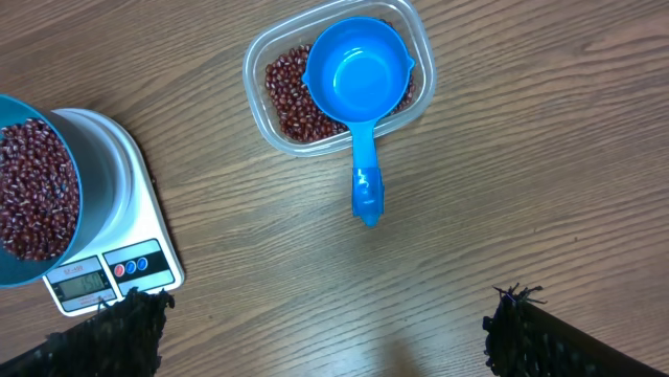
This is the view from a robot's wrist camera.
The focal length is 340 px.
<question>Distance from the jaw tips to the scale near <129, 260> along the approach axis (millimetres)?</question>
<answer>231 mm</answer>
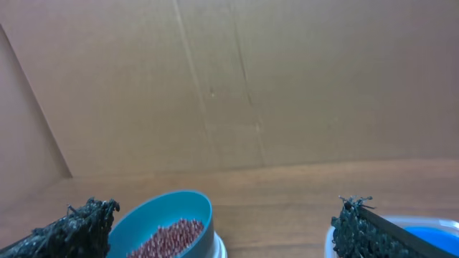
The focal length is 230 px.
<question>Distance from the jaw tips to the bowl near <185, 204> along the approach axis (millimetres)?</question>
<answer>251 mm</answer>
